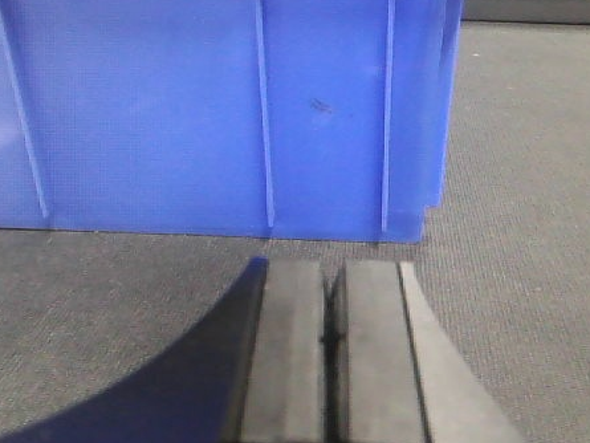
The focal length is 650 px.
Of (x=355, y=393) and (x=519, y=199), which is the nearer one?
(x=355, y=393)

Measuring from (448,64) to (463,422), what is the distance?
293mm

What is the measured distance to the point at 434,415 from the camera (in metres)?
0.083

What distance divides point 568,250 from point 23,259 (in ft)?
1.050

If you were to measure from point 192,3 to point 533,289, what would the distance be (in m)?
0.235

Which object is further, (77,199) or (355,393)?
(77,199)

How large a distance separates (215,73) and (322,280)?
252 millimetres

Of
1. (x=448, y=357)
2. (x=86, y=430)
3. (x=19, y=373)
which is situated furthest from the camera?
(x=19, y=373)

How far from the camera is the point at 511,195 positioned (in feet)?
1.494

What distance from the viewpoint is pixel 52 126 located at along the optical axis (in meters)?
0.371

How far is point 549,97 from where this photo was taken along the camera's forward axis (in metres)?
0.640

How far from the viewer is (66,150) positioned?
37.9 centimetres

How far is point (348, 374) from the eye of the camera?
3.55 inches

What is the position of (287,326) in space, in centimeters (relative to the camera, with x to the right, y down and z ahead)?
(-0.1, 1.6, 10.0)

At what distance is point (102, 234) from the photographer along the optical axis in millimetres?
409

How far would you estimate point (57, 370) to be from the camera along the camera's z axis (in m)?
0.304

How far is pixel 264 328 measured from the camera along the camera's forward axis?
0.332ft

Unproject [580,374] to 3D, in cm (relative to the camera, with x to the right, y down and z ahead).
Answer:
(12.8, 6.8, 29.9)

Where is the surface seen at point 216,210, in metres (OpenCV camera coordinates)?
(-0.047, -0.007, 0.392)

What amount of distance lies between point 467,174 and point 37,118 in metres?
0.299

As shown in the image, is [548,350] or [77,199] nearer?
[548,350]

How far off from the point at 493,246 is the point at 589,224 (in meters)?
0.072

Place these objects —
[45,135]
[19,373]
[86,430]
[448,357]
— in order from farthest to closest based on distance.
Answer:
[45,135]
[19,373]
[448,357]
[86,430]
